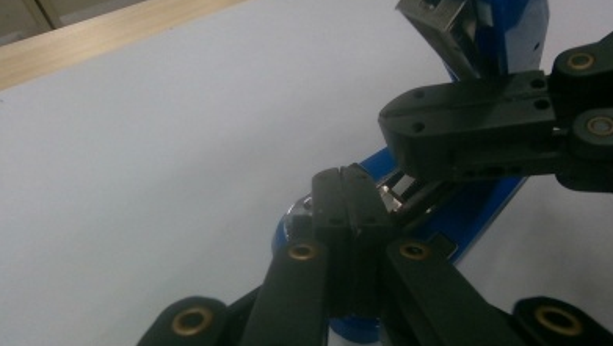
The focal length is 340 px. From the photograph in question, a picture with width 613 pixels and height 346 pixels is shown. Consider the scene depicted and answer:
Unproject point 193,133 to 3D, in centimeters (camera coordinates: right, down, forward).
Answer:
(-5.9, -2.0, 17.8)

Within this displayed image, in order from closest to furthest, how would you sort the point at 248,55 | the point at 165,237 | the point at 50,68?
the point at 165,237
the point at 248,55
the point at 50,68

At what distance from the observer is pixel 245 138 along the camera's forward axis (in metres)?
0.177

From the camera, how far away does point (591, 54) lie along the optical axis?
0.081m

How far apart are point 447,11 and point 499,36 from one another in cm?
1.5

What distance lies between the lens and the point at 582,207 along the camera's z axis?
15.3 centimetres

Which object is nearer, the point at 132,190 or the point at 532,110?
the point at 532,110

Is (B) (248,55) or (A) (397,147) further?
(B) (248,55)

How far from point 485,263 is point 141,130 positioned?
0.573ft

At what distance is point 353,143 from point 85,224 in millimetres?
128

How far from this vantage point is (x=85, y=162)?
0.540 ft

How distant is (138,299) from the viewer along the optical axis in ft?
0.405

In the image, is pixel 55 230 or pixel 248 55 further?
pixel 248 55

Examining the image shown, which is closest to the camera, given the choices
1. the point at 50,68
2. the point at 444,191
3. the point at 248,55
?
the point at 444,191

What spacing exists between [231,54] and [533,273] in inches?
8.08

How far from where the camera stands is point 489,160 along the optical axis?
84 millimetres

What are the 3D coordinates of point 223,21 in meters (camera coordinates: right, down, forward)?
(-0.062, -0.113, 0.253)

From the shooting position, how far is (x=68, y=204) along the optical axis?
0.149 m

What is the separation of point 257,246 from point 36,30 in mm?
1356

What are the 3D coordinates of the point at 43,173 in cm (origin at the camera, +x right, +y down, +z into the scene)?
(-12.5, 0.0, 16.0)

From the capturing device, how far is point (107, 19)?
0.297 m

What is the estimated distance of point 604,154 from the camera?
7.1 centimetres

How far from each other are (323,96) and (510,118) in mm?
130
